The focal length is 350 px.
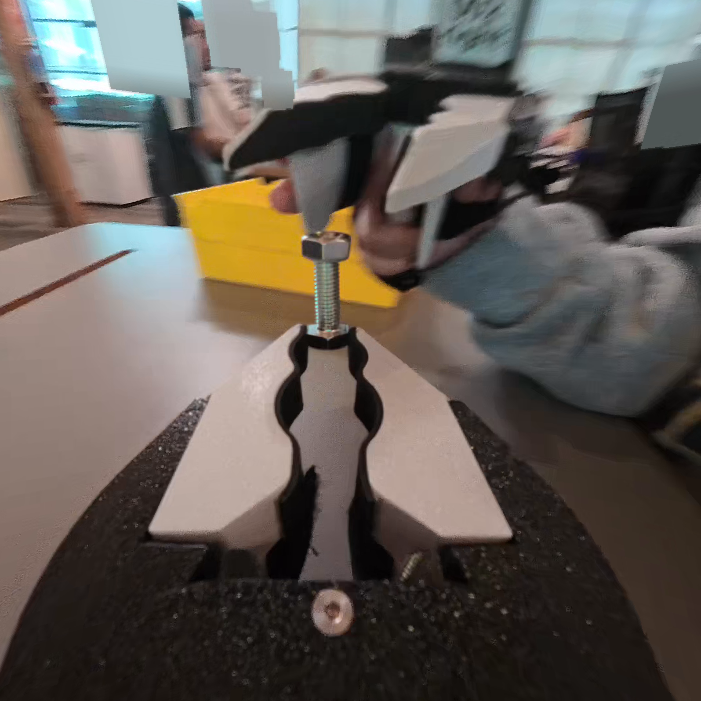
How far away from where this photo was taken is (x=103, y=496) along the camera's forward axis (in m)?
0.065

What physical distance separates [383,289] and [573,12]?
289.04 inches

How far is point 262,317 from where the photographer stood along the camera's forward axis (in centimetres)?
38.9

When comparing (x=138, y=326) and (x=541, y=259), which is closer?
(x=541, y=259)

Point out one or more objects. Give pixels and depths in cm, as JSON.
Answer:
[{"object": "silver bolt", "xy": [327, 298], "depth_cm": 13.2}, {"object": "yellow bin", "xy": [253, 241], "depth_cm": 42.1}, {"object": "grey table", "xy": [43, 378], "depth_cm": 26.4}, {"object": "hex nut", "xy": [325, 246], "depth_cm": 12.0}]

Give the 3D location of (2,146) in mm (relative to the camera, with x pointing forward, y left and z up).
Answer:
(3620, 3711, 2156)

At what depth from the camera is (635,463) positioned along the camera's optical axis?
9.79 inches

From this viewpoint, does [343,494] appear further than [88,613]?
Yes

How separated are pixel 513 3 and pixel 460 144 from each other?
12.3 centimetres

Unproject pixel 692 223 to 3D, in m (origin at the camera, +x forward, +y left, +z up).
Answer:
(0.273, -0.241, 0.089)

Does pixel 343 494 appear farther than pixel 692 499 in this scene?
No

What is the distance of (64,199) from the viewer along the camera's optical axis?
2879 mm

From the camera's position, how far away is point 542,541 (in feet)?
0.208

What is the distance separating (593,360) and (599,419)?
6.4 centimetres

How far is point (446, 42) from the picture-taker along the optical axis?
0.655 ft

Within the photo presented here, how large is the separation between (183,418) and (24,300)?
17.38 inches

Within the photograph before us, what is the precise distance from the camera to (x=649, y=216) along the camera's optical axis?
2.006m

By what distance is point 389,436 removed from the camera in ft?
0.275
